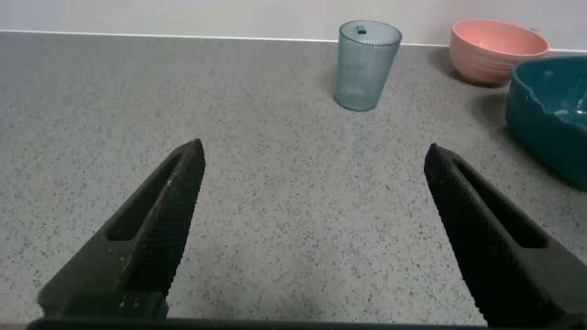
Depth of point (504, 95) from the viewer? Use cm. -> 49.8 cm
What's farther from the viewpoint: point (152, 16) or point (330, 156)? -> point (152, 16)
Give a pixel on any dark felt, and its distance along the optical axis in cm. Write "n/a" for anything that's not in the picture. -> n/a
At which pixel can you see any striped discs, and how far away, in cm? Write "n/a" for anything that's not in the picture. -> n/a
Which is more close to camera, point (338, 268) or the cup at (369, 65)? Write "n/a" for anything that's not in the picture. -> point (338, 268)
